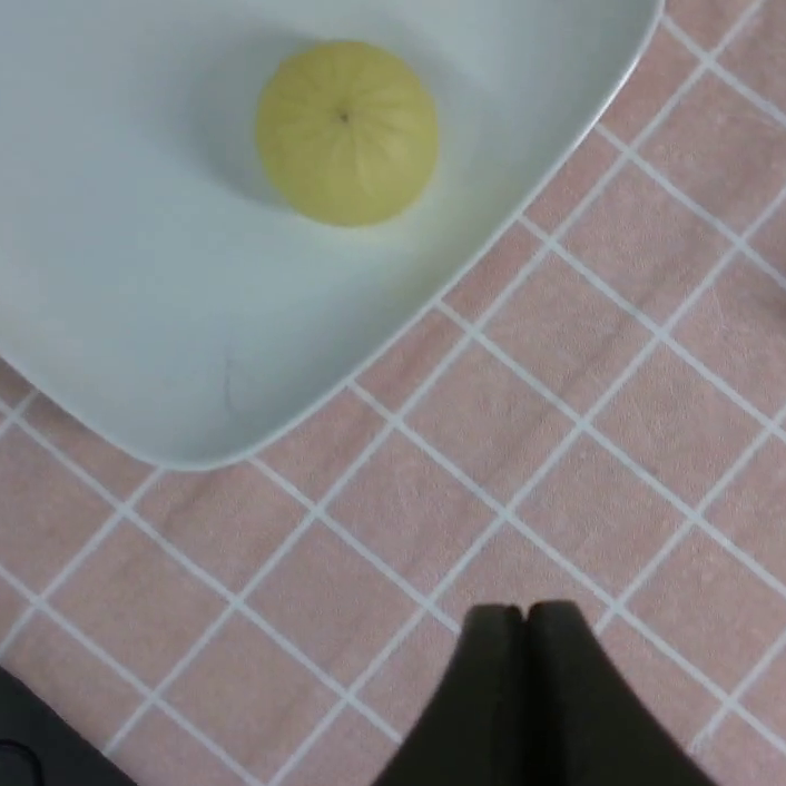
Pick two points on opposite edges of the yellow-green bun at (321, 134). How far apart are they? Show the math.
Physical size: about 5.5 cm
Endpoints: (255, 134), (438, 134)
Apparent size = 438 - 255 = 183 px
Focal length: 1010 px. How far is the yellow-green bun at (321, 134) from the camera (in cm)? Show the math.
Distance = focal length * physical size / apparent size = 1010 * 5.5 / 183 = 30.4 cm
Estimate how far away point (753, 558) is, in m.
0.33
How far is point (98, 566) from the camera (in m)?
0.34
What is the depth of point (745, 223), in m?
0.34
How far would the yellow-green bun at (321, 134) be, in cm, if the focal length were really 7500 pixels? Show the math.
Distance = focal length * physical size / apparent size = 7500 * 5.5 / 183 = 225.4 cm
